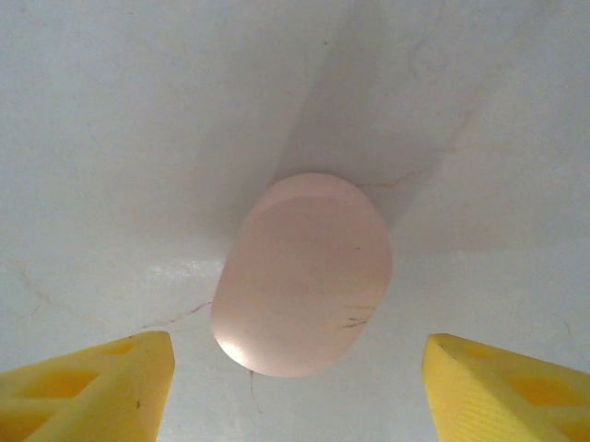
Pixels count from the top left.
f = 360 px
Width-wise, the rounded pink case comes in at 4 cm.
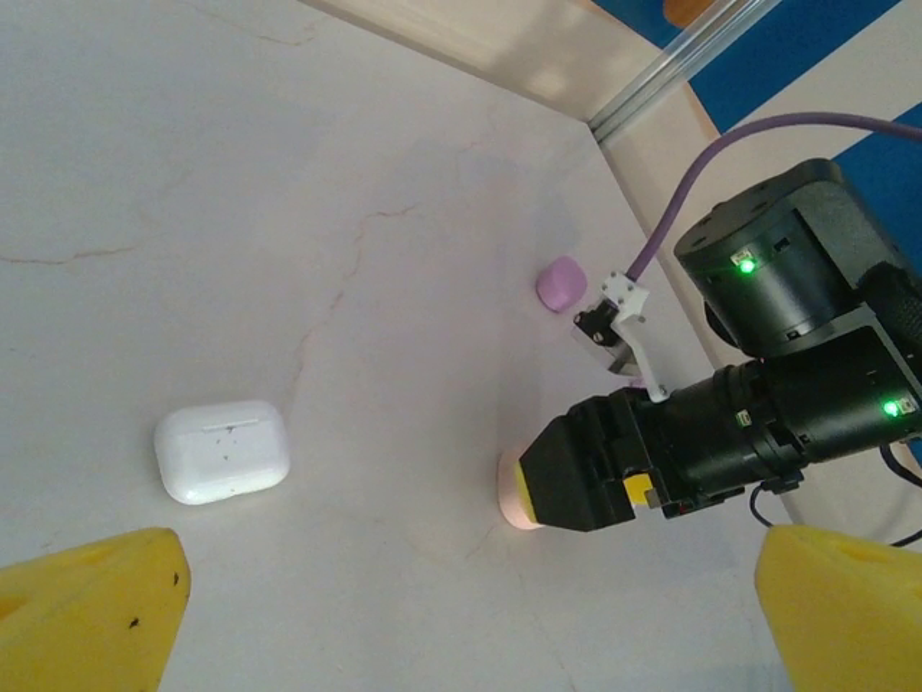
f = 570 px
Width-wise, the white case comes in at 6 cm.
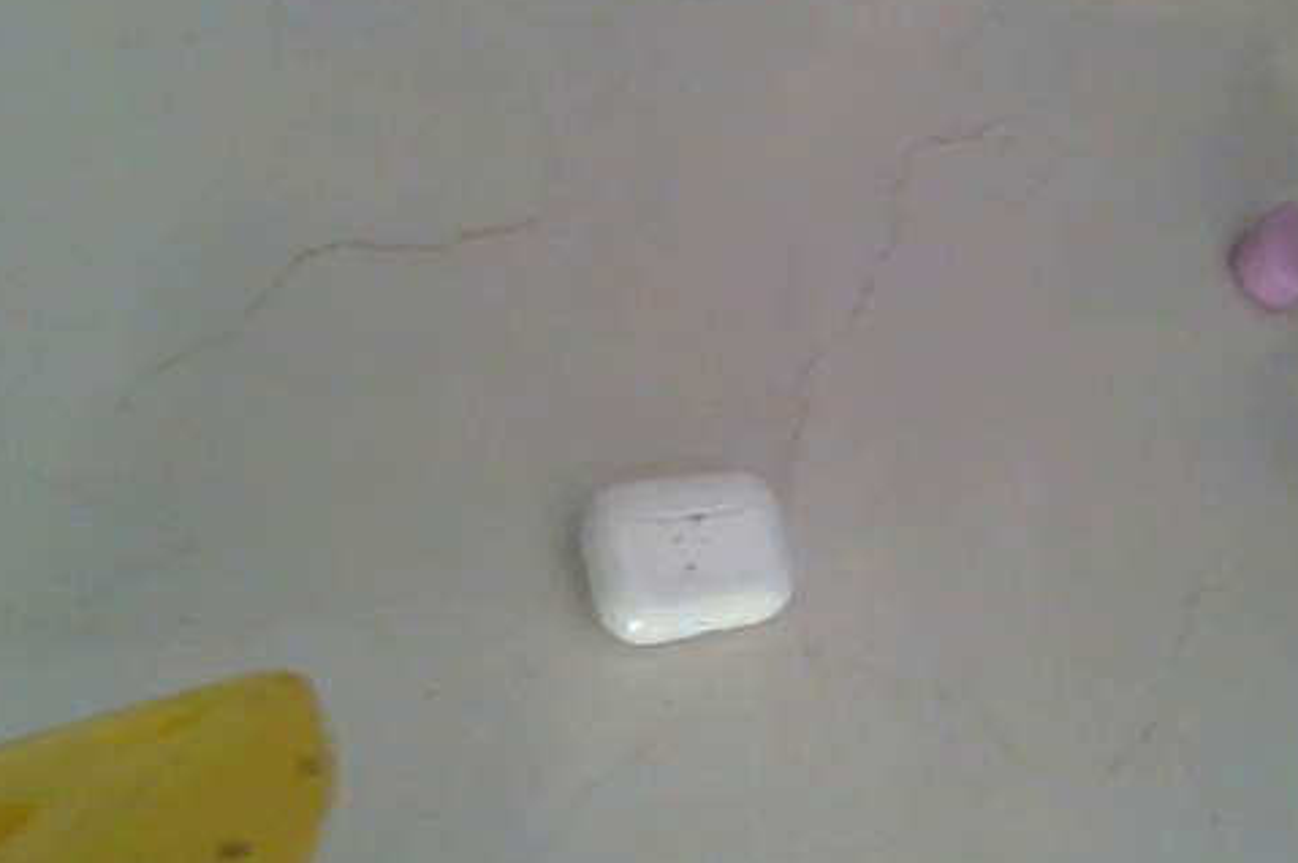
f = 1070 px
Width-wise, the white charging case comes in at 6 cm.
